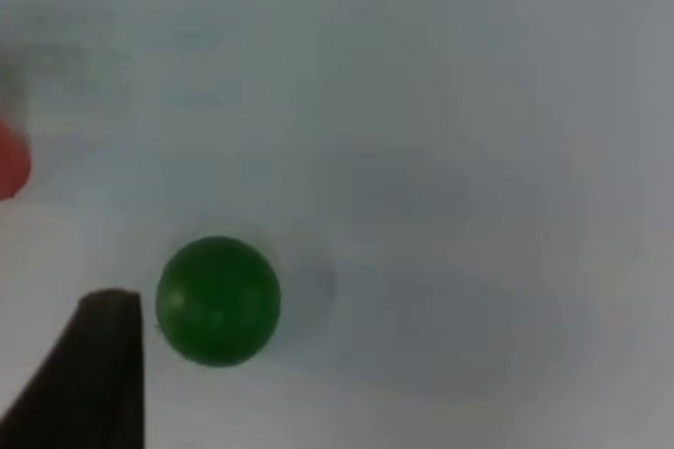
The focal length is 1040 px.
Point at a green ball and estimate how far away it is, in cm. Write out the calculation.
Location: (219, 297)
Opposite edges: (209, 364), (227, 237)
Apparent size = sqrt((227 - 209)^2 + (364 - 237)^2) = 128 px
Actual size ≈ 4.3 cm
Depth = focal length * actual size / apparent size = 1040 * 4.3 / 128 = 34.9 cm
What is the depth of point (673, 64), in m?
0.407
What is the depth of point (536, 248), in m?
0.383
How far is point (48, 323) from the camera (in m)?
0.385
